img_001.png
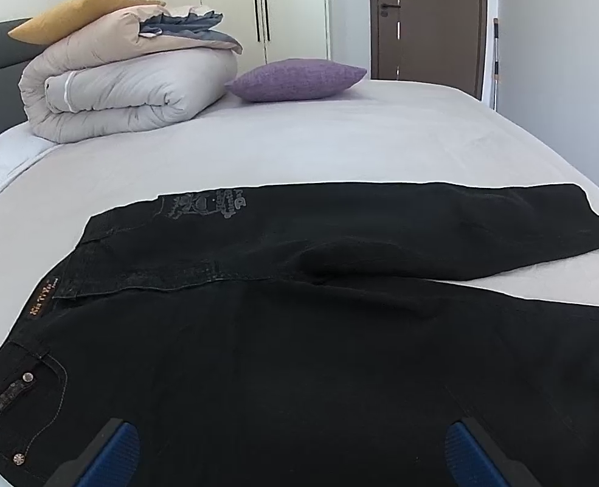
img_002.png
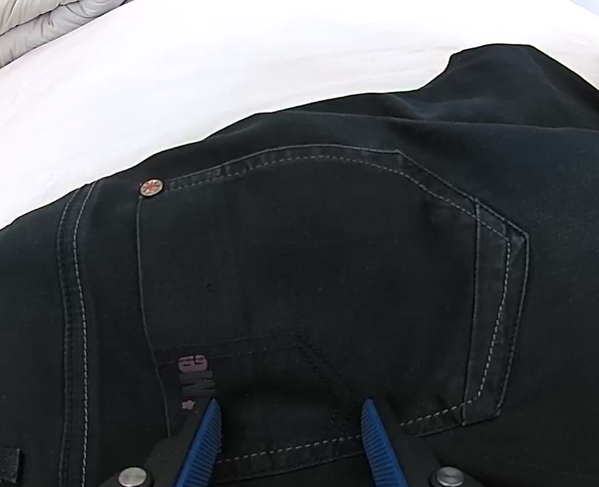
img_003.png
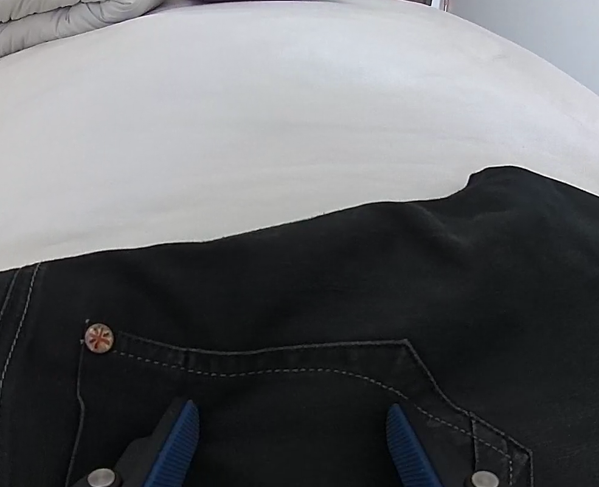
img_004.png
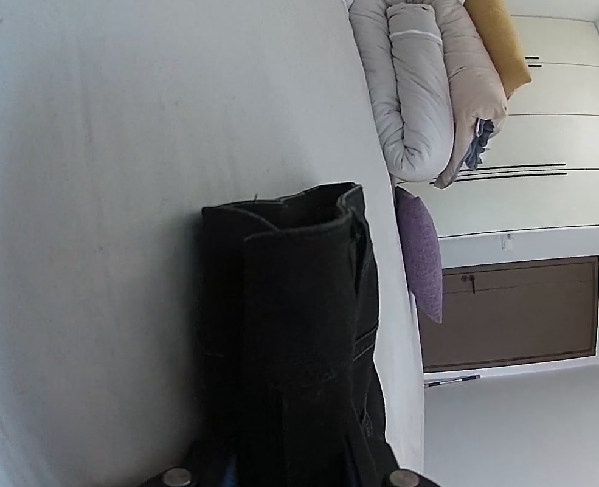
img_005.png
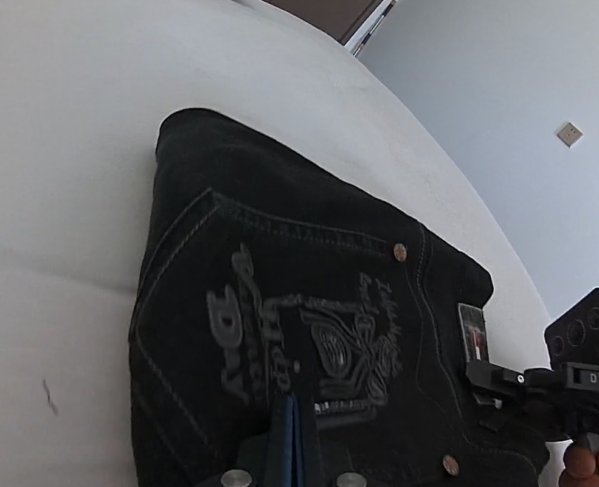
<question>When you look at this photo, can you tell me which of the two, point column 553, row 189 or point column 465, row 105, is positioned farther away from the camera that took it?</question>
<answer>Point column 465, row 105 is the more distant one.</answer>
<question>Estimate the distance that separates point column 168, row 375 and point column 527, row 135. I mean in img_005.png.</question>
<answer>About 1836 mm apart.</answer>
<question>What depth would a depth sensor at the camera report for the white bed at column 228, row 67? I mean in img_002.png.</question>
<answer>Around 326 mm.</answer>
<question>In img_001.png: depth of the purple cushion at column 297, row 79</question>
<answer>About 1155 mm.</answer>
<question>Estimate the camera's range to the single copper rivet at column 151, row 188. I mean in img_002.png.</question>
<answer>The single copper rivet at column 151, row 188 sits about 172 mm away.</answer>
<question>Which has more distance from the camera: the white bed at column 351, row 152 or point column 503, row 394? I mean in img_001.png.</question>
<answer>Probably the white bed at column 351, row 152.</answer>
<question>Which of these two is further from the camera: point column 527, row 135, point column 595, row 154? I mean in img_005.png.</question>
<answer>The farther one is point column 527, row 135.</answer>
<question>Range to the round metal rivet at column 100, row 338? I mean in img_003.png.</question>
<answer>Somewhere near 125 mm.</answer>
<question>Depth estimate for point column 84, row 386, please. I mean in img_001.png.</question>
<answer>Maybe 255 mm.</answer>
